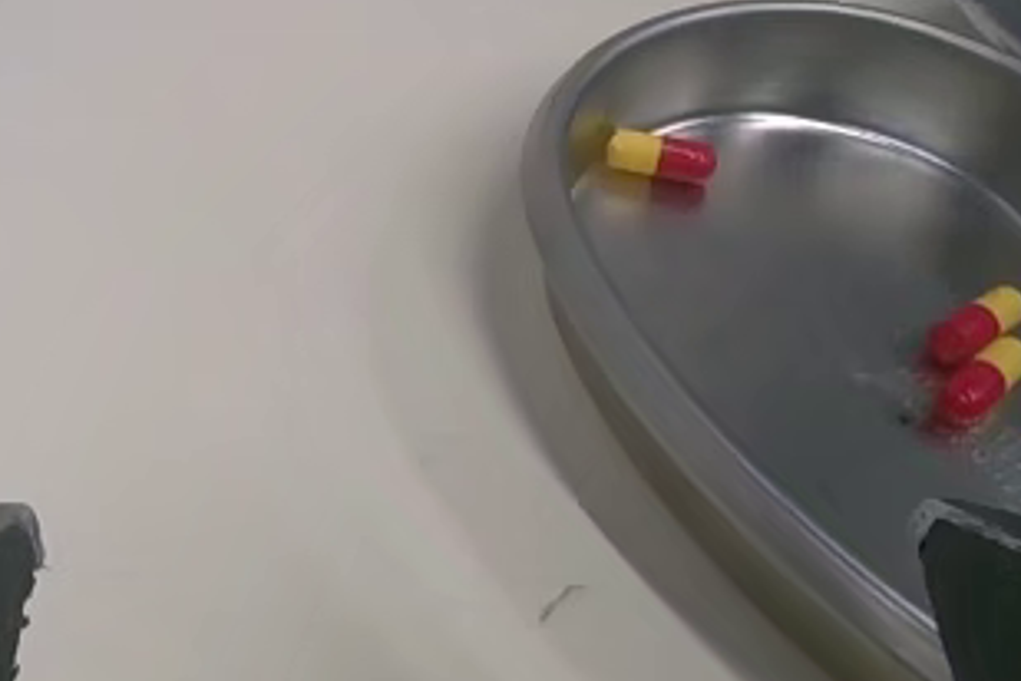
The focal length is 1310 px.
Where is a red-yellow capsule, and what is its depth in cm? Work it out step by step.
Location: (675, 160)
Endpoints: (606, 149), (714, 164)
Size in pixels = √((714 − 606)² + (164 − 149)²) = 109 px
True size ≈ 1.9 cm
Distance from the camera = focal length × true size / size in pixels = 1310 × 1.9 / 109 = 22.8 cm
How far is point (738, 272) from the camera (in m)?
0.221
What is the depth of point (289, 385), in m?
0.188
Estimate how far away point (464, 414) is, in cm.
18.7
